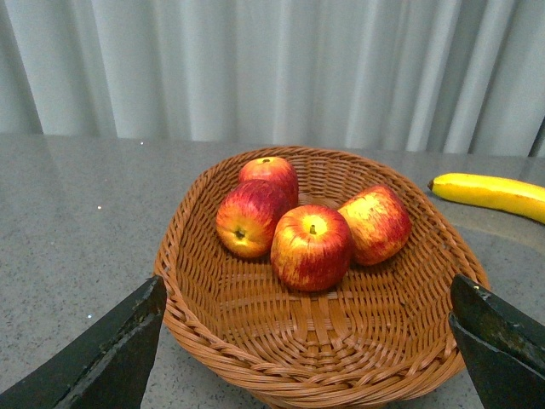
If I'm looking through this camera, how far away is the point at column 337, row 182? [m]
0.436 m.

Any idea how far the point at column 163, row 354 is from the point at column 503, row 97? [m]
0.696 m.

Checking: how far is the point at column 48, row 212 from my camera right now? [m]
0.419 m.

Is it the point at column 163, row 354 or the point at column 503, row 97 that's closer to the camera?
The point at column 163, row 354.

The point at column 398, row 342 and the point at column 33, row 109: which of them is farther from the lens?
The point at column 33, row 109.

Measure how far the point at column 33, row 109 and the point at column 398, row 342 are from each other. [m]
0.762 m.

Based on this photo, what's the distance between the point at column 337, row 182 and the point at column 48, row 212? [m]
0.364 m.

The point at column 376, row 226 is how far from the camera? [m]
0.288 m.

